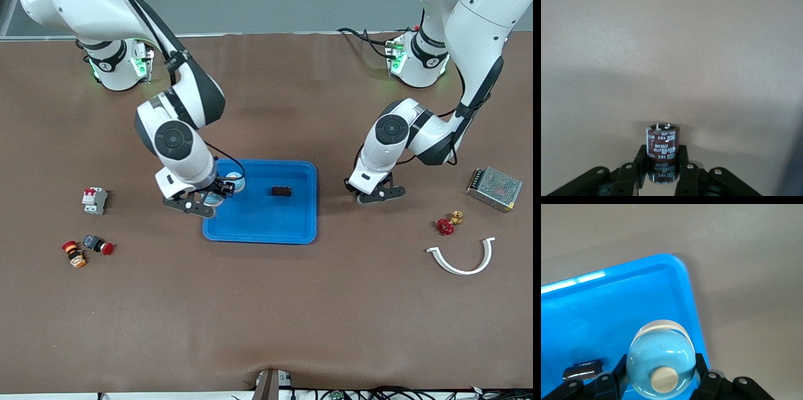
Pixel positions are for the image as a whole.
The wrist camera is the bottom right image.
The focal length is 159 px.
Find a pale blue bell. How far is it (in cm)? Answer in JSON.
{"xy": [660, 355], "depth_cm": 11.6}
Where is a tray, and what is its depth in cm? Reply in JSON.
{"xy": [623, 306], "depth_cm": 27.7}
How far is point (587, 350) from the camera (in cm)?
29.5
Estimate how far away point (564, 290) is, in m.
0.251
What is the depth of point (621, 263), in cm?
26.5
